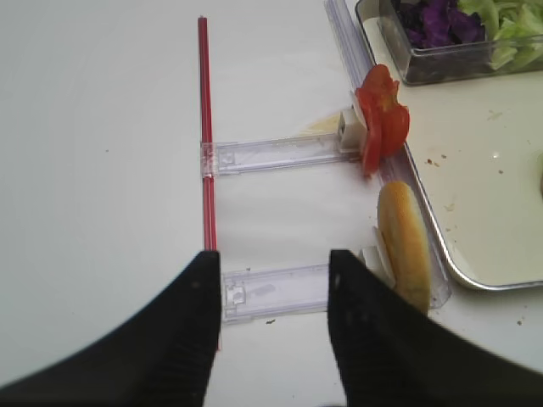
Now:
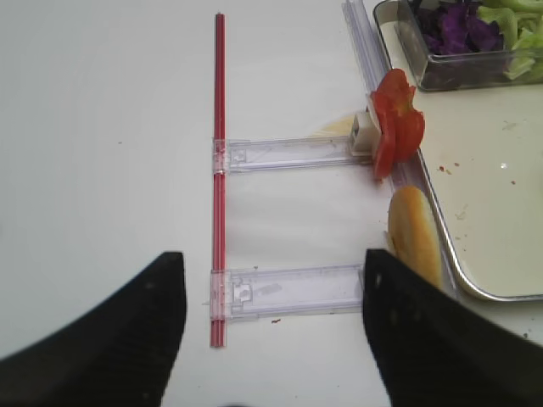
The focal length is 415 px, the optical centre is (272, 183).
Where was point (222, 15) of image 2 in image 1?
[205, 19]
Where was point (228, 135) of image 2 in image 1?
[215, 138]
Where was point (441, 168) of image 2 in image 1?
[429, 161]
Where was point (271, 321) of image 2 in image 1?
[266, 322]
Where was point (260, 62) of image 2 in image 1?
[244, 63]
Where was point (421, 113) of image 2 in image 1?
[405, 107]
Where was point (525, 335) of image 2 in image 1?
[517, 323]
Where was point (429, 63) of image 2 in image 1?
[412, 57]
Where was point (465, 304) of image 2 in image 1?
[458, 296]
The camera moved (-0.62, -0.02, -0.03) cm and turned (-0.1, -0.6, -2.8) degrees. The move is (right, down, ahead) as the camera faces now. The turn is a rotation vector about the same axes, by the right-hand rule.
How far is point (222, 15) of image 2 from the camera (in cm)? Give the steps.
In image 1: (205, 19)
Lens distortion: small
With the camera's turn undone = (205, 19) rotated by (0.1, 0.6, 2.8) degrees = (218, 15)
Disparity in x = 218 − 222 = -4 px, too small to triangulate
Depth by eye ≈ 52.7 cm
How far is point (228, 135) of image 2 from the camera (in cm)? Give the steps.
In image 1: (215, 138)
Lens distortion: small
With the camera's turn undone = (215, 138) rotated by (0.1, 0.6, 2.8) degrees = (222, 135)
Disparity in x = 222 − 228 = -6 px, too small to triangulate
Depth by eye ≈ 42.1 cm
